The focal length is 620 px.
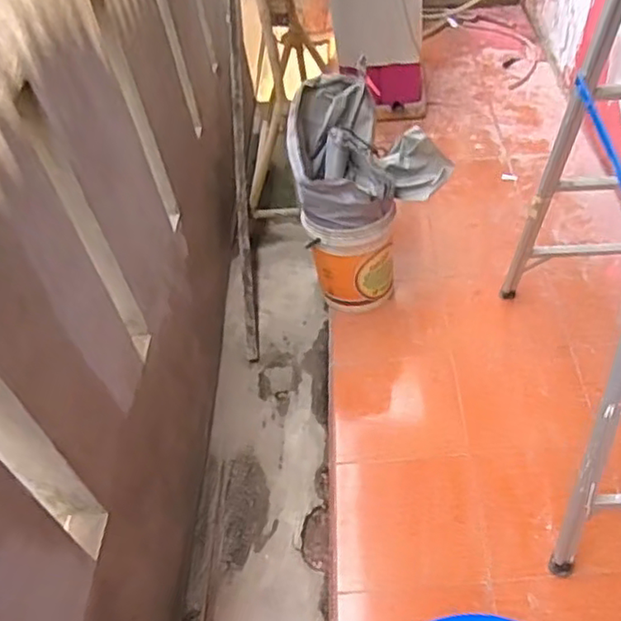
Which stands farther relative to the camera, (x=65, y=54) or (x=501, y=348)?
(x=501, y=348)

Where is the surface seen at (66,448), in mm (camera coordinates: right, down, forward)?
(-456, 272, 1204)

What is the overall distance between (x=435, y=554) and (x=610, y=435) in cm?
62.7

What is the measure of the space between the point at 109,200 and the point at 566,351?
1555 mm

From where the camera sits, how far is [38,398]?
1136 millimetres

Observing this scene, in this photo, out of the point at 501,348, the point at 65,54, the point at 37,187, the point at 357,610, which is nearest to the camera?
the point at 37,187

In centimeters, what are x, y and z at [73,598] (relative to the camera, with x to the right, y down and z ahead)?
(-40.7, 50.4, 105.5)

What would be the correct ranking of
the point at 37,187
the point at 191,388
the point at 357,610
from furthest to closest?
1. the point at 191,388
2. the point at 357,610
3. the point at 37,187

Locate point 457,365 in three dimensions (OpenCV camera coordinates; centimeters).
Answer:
(53.1, 20.4, 214.8)

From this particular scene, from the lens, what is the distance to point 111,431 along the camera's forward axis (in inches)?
54.06

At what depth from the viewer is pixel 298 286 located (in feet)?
8.58

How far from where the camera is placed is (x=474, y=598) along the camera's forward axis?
1477mm

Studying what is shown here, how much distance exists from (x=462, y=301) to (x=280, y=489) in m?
1.07

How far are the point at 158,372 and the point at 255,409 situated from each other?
566mm

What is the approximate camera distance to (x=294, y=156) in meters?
2.07

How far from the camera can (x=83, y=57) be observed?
58.24 inches

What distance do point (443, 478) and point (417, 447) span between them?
0.474ft

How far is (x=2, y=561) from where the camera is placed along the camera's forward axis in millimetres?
926

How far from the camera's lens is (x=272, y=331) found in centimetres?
249.3

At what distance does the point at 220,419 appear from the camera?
2.15m

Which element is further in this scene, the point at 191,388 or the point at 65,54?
the point at 191,388

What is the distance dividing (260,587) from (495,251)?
1.73 m
